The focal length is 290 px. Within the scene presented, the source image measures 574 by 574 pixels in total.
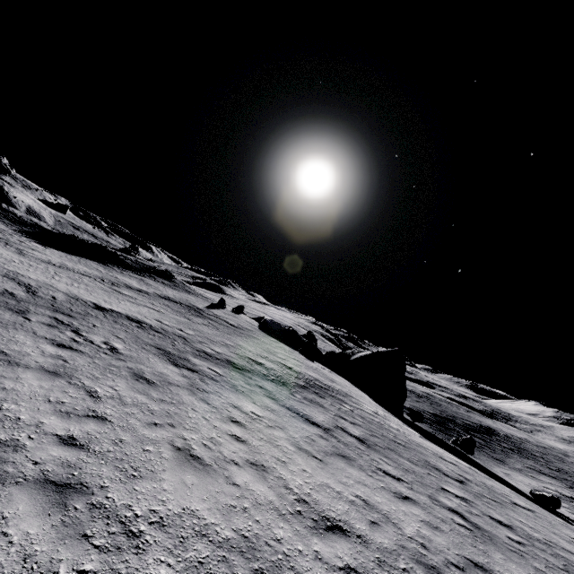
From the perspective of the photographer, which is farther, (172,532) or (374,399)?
(374,399)

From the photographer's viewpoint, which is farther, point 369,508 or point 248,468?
point 369,508

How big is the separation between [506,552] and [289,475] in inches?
264

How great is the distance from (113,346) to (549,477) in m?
66.0

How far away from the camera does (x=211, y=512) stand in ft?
17.1

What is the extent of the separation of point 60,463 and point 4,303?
9322mm

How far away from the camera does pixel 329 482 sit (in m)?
7.93

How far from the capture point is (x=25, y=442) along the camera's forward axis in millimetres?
5012

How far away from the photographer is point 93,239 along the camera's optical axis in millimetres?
56000

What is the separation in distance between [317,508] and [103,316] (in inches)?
531

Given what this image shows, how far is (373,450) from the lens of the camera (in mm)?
11711

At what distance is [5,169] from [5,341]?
274ft

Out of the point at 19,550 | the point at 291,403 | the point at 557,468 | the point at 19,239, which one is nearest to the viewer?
the point at 19,550

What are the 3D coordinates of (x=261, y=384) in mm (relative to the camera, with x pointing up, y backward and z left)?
(-4911, -14484, 1290)

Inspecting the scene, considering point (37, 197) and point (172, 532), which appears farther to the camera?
point (37, 197)

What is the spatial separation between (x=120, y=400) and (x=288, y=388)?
377 inches

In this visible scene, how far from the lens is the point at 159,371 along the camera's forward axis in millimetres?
10633

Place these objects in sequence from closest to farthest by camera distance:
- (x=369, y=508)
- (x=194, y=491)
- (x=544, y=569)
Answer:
1. (x=194, y=491)
2. (x=369, y=508)
3. (x=544, y=569)

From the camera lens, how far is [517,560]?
7.93m

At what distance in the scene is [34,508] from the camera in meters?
3.98

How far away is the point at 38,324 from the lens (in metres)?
10.3

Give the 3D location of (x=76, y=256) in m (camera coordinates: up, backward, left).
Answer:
(3.73, -34.59, 25.35)

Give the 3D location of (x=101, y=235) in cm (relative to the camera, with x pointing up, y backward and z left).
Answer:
(1249, -6950, 4485)
